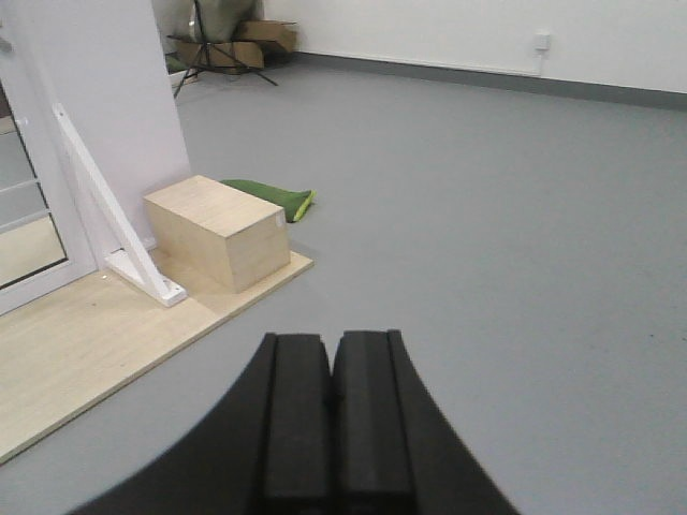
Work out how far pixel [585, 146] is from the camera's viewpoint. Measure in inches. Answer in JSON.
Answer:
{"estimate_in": 97.4}
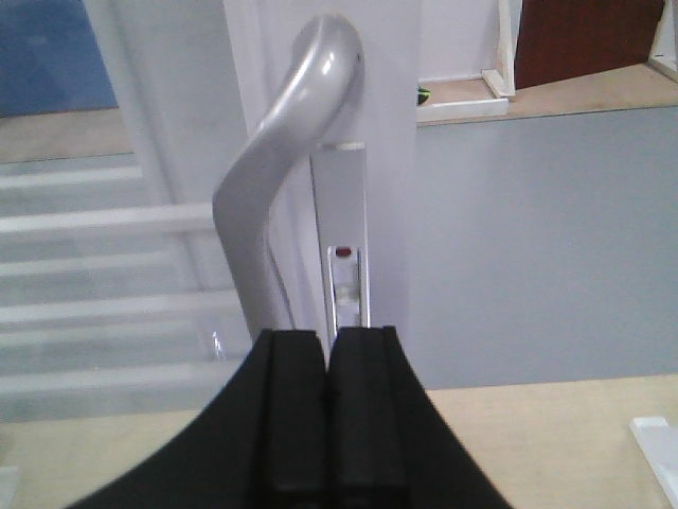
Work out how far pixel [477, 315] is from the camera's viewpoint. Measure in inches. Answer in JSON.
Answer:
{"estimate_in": 58.7}
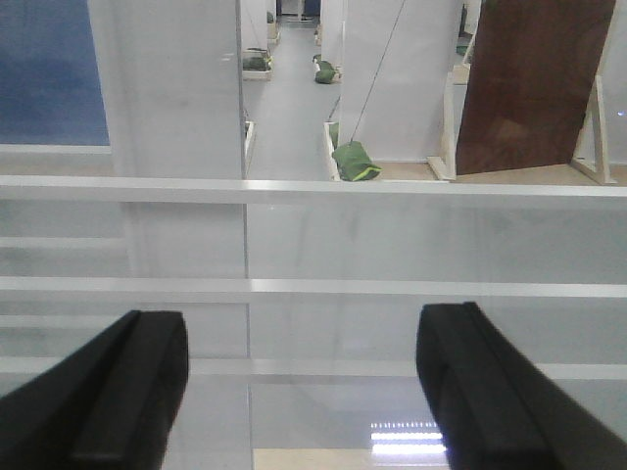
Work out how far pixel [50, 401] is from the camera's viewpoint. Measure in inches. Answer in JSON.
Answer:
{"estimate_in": 3.1}
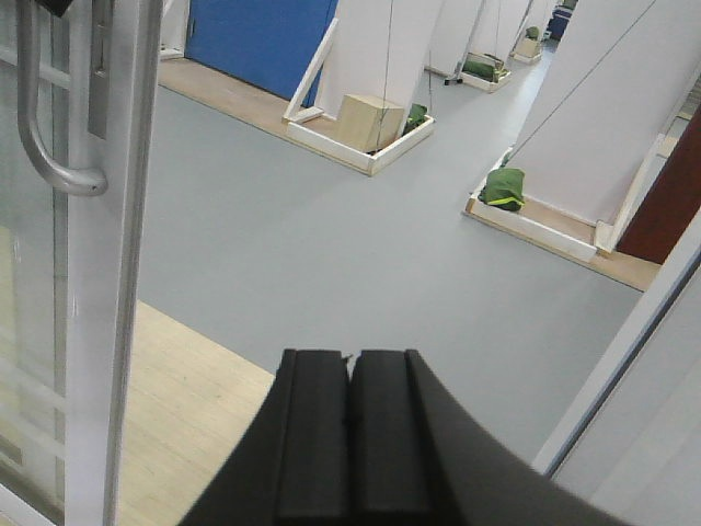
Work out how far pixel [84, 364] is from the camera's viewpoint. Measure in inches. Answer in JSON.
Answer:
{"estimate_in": 27.9}
